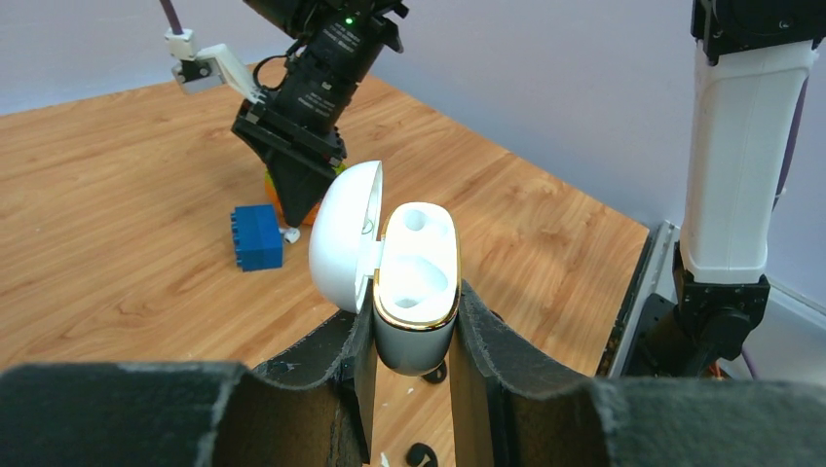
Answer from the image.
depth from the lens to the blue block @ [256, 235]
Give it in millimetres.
approx. 413 mm
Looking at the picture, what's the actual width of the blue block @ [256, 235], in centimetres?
approx. 4.5 cm
